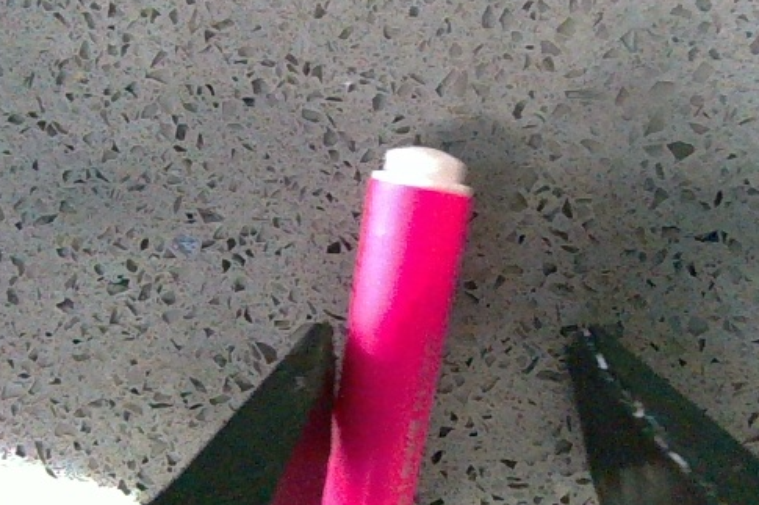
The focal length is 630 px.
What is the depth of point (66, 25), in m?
0.119
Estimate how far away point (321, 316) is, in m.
0.110
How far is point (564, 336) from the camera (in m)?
0.105
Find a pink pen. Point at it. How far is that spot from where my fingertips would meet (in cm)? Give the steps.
Where the fingertips would meet: pixel (440, 344), depth ≈ 10.0 cm
Pink pen: pixel (417, 208), depth ≈ 8.5 cm
Ahead = object depth - fingertip depth = 8.5 - 10.0 = -1.5 cm
Right of the fingertips ≈ -0.4 cm
Down from the fingertips ≈ -2.2 cm
Distance = √(ahead² + right² + down²) = √((-1.5)² + (-0.4)² + (-2.2)²) = 2.7 cm
